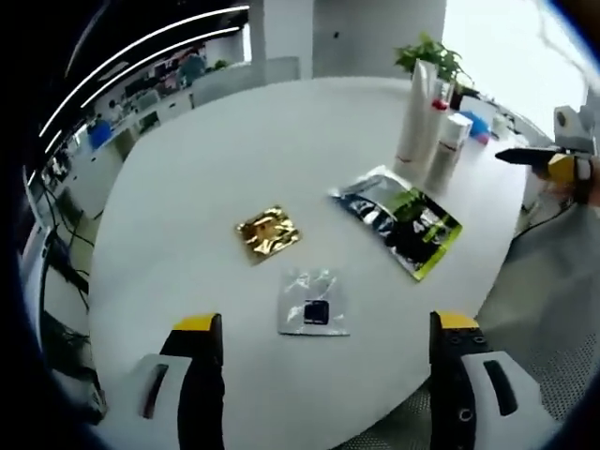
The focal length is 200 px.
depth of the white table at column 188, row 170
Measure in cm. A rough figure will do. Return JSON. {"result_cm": 32}
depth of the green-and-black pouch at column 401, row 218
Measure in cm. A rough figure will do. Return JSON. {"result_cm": 23}
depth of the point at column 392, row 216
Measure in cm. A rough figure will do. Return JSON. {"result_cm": 23}
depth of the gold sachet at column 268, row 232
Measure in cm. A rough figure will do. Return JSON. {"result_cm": 22}
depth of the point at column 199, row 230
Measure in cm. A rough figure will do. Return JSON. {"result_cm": 23}
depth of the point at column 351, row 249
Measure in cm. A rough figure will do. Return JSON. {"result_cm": 21}
